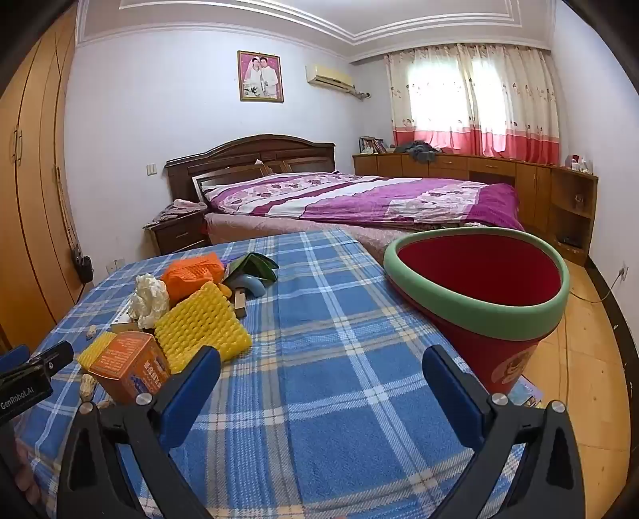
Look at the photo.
1. distance camera the spot at pixel (x=210, y=98)
Answer in meters.
1.68 m
2. From where this photo was taken, how far away is the purple quilt @ (x=360, y=200) in meters?
0.97 m
3. Does the spot at pixel (x=401, y=424) lie beyond 0.07 m of the camera? Reply YES or NO.
YES
